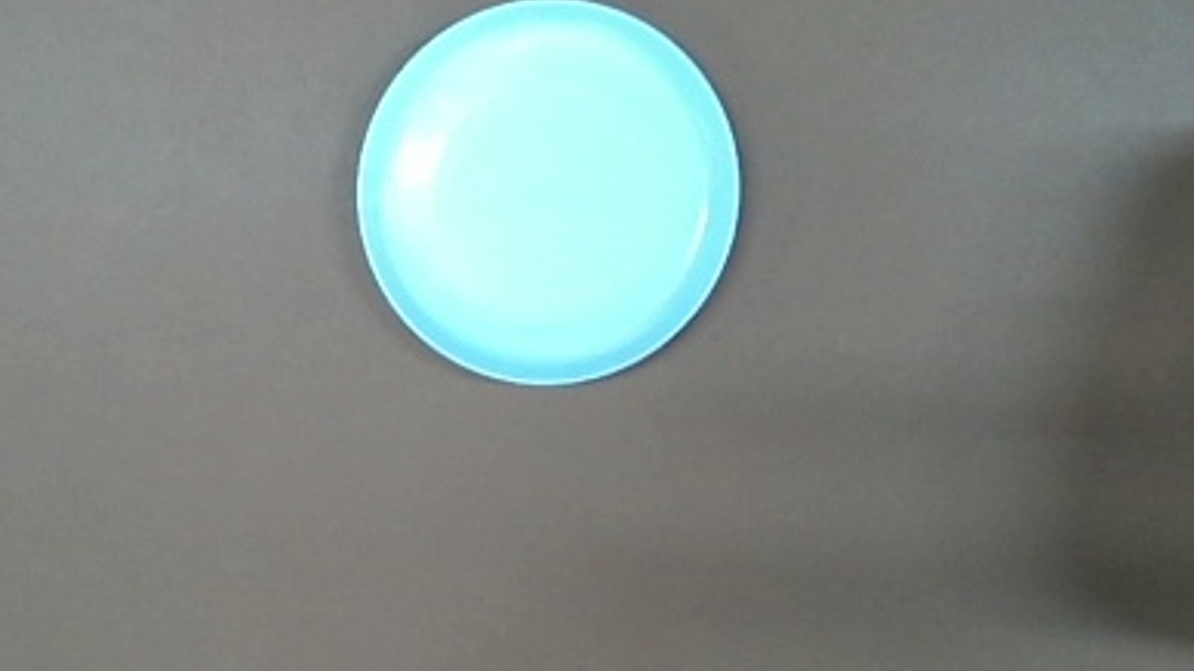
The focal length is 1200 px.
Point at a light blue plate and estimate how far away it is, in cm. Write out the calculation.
Location: (546, 167)
Edge pixels: (547, 1), (547, 383)
Size in pixels = 383 − 1 = 382 px
Actual size ≈ 18.5 cm
Distance = focal length × actual size ÷ size in pixels = 1200 × 18.5 ÷ 382 = 58.1 cm
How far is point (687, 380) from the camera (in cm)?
60.9
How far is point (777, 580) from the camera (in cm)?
62.2
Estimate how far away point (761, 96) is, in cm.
58.4
